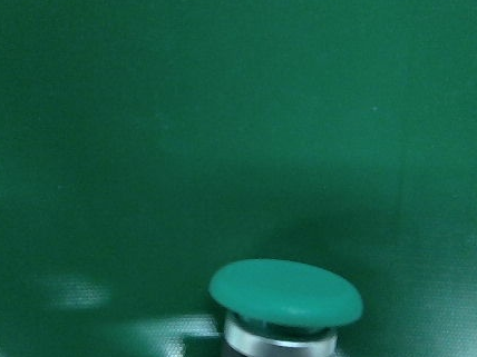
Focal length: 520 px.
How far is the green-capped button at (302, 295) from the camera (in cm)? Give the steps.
Real size ≈ 4.1 cm
Edges: (210, 280), (362, 305)
Apparent size = √((362 - 210)² + (305 - 280)²) = 154 px
Distance = focal length × real size / apparent size = 520 × 4.1 / 154 = 13.8 cm
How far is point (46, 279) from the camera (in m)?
0.142
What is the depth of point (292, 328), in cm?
13.0
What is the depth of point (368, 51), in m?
0.136
